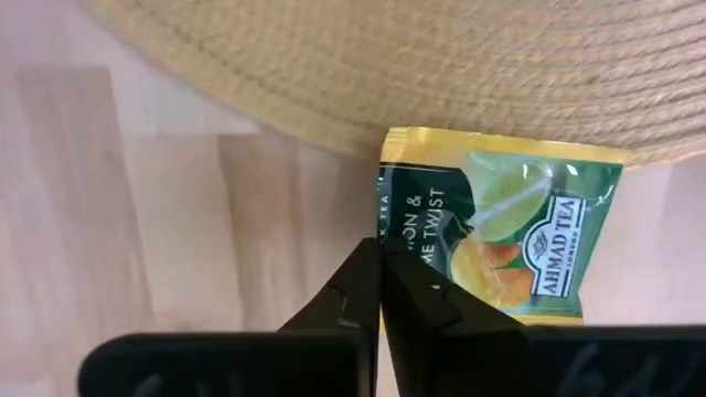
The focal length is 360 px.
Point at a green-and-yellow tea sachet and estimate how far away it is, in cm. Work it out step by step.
Position in the image: (493, 203)
Opposite edges: (379, 214), (597, 238)
Apparent size = sqrt((597 - 379)^2 + (238 - 214)^2) = 219 px
Real size ≈ 6.8 cm
Distance from the camera = focal length * real size / apparent size = 360 * 6.8 / 219 = 11.2 cm
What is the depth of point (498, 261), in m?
0.110
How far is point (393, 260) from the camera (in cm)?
8.7
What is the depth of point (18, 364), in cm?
13.1
